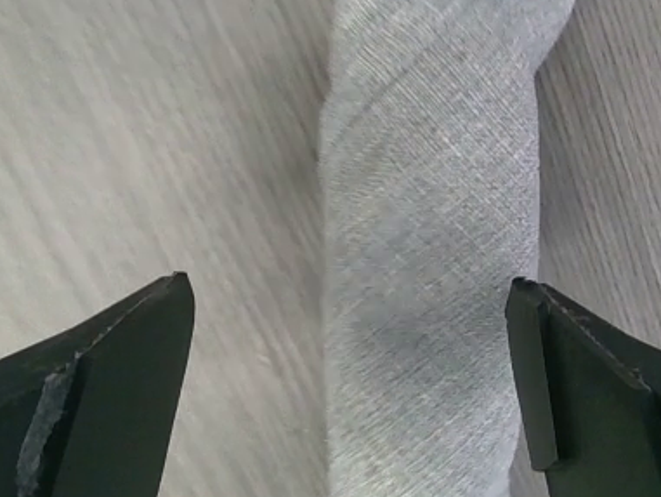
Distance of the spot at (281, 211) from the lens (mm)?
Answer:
roughly 195 millimetres
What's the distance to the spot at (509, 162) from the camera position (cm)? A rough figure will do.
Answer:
roughly 16 centimetres
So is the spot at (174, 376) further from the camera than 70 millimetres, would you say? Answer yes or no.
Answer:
yes
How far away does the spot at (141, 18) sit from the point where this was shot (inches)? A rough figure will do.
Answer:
roughly 7 inches
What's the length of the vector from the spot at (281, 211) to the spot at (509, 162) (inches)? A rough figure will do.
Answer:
roughly 3 inches
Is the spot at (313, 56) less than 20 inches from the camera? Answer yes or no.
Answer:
yes
